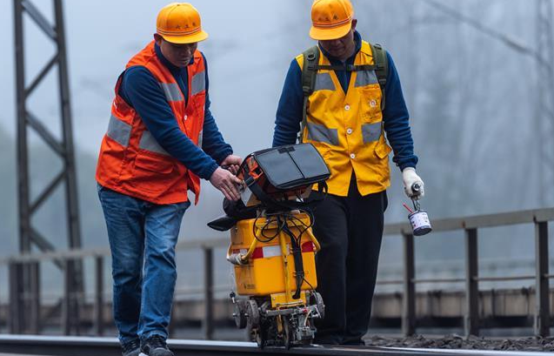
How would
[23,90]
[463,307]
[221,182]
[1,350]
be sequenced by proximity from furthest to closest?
[23,90]
[463,307]
[1,350]
[221,182]

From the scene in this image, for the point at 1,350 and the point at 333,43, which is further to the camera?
the point at 1,350

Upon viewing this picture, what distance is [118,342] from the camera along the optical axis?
13.7 metres

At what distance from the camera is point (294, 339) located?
11.7 metres

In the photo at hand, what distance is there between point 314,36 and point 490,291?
8.27 metres

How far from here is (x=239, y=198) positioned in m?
11.8

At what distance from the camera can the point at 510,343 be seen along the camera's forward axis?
1477cm

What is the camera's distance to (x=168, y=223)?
12.6 metres

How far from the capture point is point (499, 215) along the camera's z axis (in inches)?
680

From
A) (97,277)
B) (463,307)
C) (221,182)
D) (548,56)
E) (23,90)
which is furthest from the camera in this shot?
(548,56)

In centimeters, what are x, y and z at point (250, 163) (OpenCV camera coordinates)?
(-13, -8, 1182)

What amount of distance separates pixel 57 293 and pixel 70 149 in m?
6.07

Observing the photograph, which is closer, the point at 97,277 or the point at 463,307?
the point at 463,307

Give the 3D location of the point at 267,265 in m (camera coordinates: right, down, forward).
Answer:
(-0.05, 0.44, 11.62)

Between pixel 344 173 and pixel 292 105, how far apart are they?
53 centimetres

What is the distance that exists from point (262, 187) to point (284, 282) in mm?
492

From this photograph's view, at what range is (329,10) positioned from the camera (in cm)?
1246

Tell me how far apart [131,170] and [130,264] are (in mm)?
575

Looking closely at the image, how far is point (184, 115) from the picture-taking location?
12.7 m

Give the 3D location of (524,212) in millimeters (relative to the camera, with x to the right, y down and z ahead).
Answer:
(1795, 252, 16809)

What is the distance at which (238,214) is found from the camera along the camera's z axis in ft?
39.0

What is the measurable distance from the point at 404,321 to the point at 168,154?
23.0ft

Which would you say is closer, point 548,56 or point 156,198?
point 156,198
